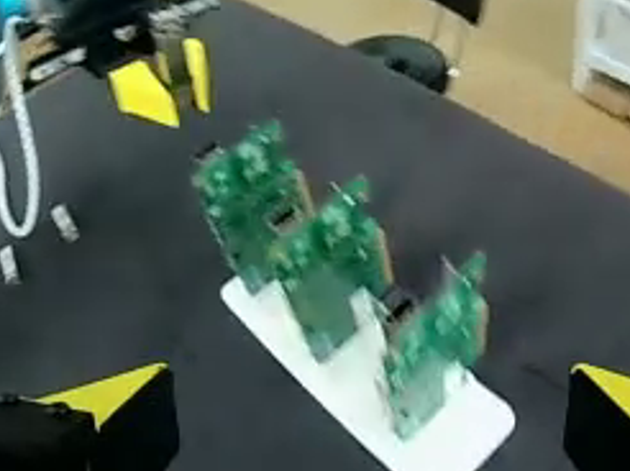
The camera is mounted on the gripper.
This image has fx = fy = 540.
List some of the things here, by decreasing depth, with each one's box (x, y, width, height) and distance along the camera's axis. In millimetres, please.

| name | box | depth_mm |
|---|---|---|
| green circuit board | [192, 123, 120, 169] | 321 |
| green circuit board | [271, 179, 121, 182] | 282 |
| green circuit board | [382, 253, 107, 187] | 232 |

